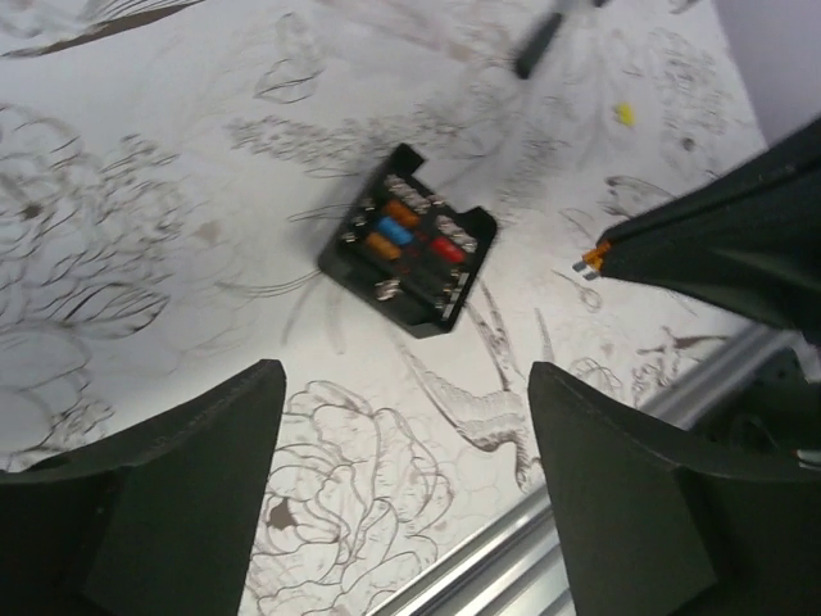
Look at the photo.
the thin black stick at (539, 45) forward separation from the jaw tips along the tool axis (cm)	34.9
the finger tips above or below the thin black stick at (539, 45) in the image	below
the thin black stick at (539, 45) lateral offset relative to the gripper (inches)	4.4 to the right
